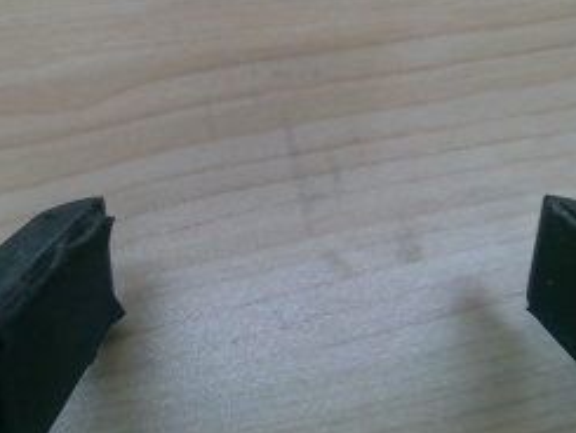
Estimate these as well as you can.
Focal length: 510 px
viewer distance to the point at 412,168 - 13 centimetres
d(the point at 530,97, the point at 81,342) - 13 centimetres
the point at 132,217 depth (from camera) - 12 centimetres
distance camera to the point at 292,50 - 14 centimetres
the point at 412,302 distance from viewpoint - 11 centimetres
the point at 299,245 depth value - 12 centimetres
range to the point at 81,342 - 8 centimetres
